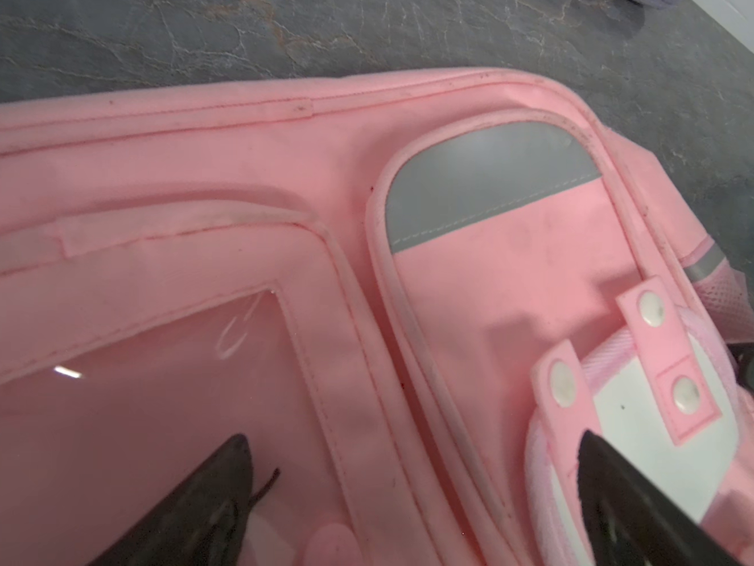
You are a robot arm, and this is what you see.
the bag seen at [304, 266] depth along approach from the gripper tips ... 1.2 in
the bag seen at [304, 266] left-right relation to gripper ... left
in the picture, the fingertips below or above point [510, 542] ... above
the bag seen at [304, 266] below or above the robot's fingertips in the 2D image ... above
